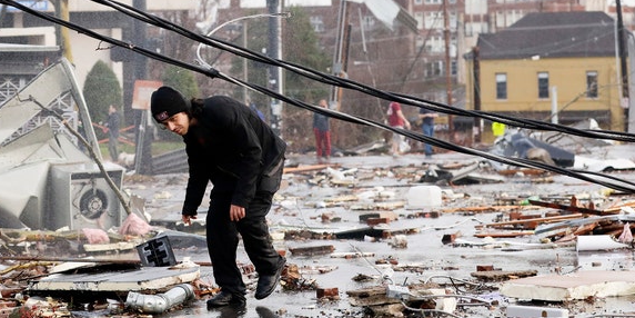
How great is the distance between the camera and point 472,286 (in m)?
9.38

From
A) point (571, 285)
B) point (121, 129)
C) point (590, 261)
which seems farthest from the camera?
point (121, 129)

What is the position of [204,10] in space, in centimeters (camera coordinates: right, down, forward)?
(-225, -295, 2574)

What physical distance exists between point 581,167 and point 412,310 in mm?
20847

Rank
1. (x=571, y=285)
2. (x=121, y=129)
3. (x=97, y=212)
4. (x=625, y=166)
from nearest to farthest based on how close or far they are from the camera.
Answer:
(x=571, y=285)
(x=97, y=212)
(x=121, y=129)
(x=625, y=166)

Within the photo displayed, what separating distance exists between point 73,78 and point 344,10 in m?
26.0

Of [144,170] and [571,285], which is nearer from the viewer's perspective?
[571,285]

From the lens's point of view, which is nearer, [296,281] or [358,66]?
[296,281]

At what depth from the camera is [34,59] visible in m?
15.4

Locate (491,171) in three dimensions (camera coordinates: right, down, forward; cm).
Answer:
(373, 27, 2772)

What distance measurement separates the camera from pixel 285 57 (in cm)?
2781

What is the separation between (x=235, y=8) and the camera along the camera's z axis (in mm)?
27439

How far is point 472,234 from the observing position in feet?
46.9

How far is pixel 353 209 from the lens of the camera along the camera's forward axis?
1904 centimetres

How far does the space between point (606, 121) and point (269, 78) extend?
2072 inches

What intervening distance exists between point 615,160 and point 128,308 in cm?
2136

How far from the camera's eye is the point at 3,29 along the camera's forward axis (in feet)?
56.0

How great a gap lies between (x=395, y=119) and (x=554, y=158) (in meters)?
9.22

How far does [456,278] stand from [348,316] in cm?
198

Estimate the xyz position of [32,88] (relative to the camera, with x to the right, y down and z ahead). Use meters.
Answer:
(-3.21, -0.79, 14.56)

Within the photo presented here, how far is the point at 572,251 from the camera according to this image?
11.8 m

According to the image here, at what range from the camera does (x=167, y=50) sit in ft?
76.4

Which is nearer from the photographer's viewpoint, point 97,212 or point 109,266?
point 109,266
